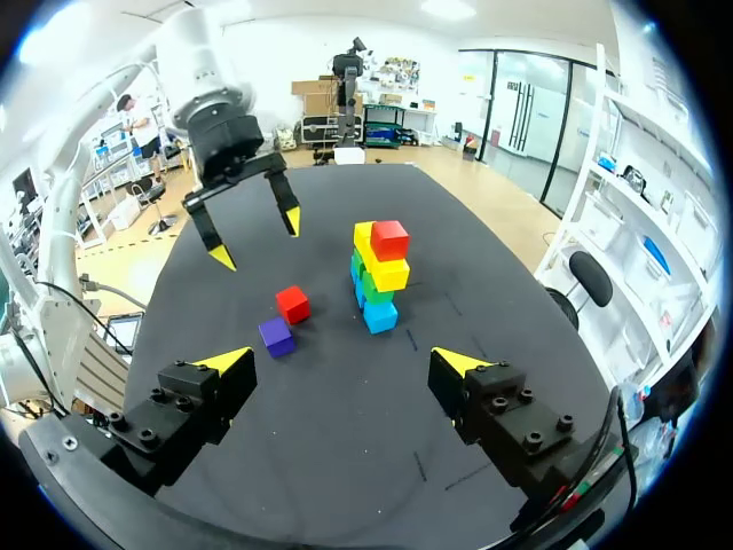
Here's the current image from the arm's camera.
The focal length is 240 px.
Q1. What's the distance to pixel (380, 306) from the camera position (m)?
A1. Somewhere near 0.275 meters.

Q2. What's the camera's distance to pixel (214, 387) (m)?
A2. That's 0.062 meters.

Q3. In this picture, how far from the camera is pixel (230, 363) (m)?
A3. About 0.078 meters from the camera.

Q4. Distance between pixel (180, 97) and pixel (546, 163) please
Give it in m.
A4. Around 3.927 meters.

